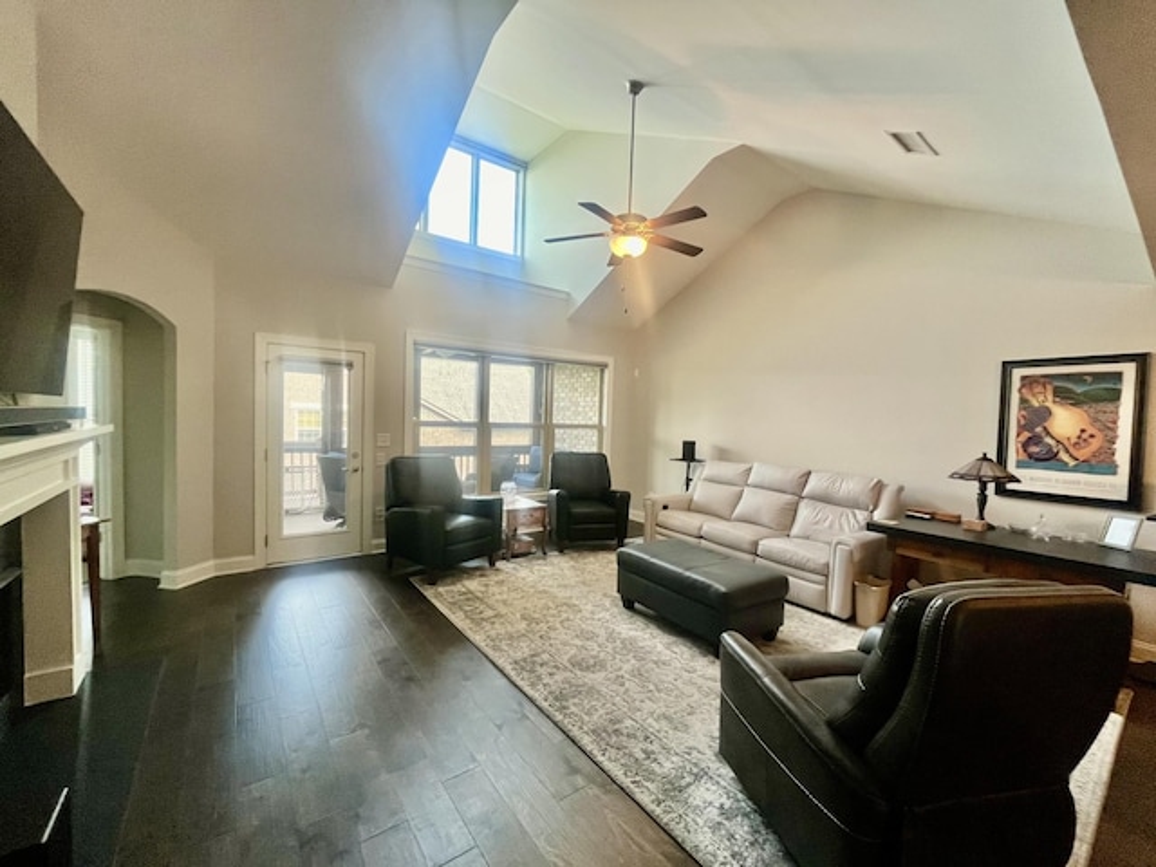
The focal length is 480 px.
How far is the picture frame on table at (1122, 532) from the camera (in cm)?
294.7
